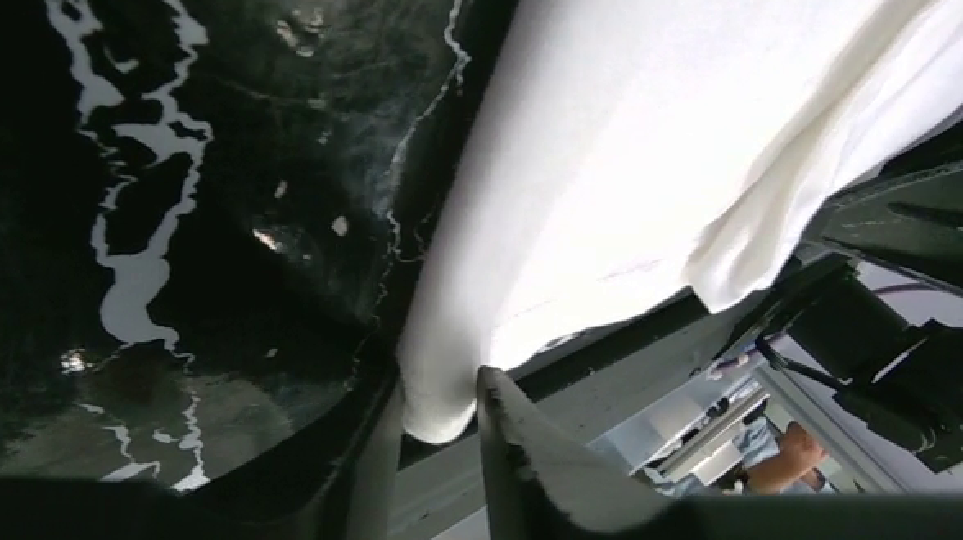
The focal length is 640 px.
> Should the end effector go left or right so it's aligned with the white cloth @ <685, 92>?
Right!
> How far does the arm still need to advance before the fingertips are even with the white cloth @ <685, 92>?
The white cloth @ <685, 92> is 2.7 centimetres ahead.
